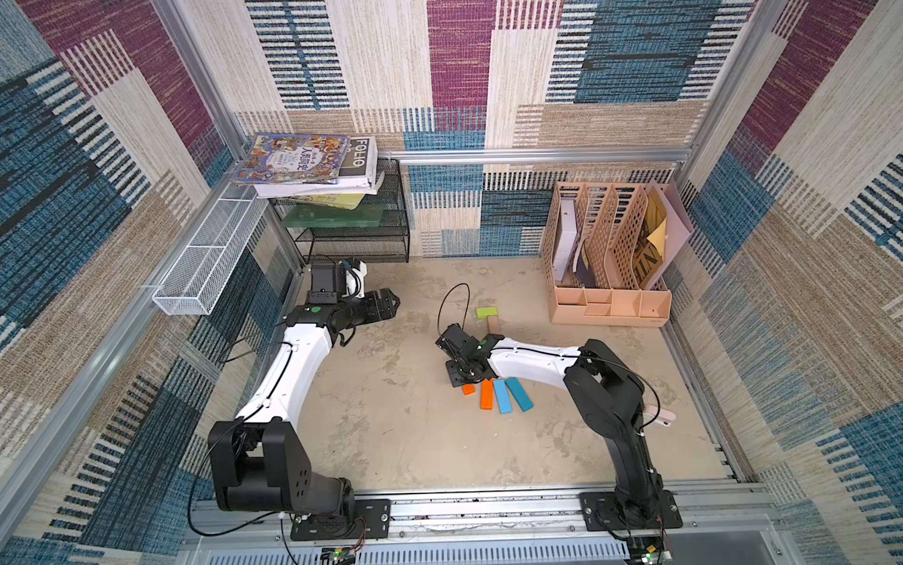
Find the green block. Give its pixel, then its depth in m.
(482, 312), 1.088 m
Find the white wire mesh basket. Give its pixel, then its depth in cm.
(196, 282), 72.0 cm
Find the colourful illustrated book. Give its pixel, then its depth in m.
(297, 159), 0.826 m
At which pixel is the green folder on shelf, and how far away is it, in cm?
(300, 215), 101.2 cm
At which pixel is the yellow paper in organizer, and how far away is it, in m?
(658, 237), 0.918 m
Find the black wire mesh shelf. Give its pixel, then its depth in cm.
(382, 243), 121.4 cm
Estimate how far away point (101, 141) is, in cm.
57.6
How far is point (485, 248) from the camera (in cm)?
125.1
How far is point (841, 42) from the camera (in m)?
0.60
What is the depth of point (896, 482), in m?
0.55
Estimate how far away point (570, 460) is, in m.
0.83
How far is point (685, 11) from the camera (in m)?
0.73
